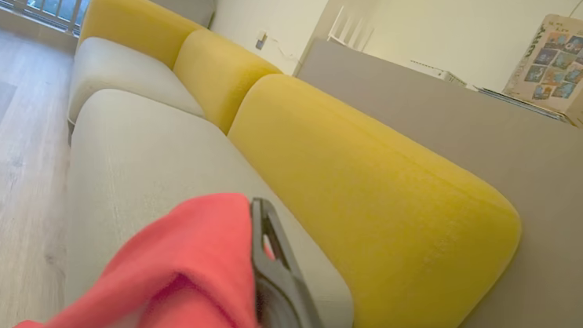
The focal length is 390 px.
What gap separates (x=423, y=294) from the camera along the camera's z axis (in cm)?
87.5

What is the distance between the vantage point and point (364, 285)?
0.926m

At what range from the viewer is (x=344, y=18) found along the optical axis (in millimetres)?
2027

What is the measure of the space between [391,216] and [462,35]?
1096 millimetres

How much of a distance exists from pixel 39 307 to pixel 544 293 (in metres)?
1.135

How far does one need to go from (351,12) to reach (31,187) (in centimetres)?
166.0

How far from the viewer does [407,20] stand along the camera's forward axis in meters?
1.924

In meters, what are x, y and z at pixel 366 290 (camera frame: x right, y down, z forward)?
(0.164, 0.285, 0.919)

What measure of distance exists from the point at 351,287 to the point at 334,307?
0.327 feet

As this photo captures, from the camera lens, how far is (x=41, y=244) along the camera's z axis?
1027 mm

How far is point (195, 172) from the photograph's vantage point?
103.4cm

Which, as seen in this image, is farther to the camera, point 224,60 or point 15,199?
point 224,60

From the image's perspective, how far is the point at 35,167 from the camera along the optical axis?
1.341 m

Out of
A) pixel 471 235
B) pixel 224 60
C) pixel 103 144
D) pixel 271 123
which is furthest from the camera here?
pixel 224 60

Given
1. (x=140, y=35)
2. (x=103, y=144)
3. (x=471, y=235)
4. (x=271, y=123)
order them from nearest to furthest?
(x=471, y=235) < (x=103, y=144) < (x=271, y=123) < (x=140, y=35)

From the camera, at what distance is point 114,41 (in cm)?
248.0

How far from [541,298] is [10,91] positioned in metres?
2.259

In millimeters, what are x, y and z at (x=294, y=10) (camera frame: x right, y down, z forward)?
(16, -852, 2178)

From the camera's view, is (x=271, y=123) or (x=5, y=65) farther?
(x=5, y=65)

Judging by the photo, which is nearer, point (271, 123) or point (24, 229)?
point (24, 229)

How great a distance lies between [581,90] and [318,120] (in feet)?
2.365

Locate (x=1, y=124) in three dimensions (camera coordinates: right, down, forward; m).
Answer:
(-1.206, -0.162, 1.497)

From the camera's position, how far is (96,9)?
94.60 inches
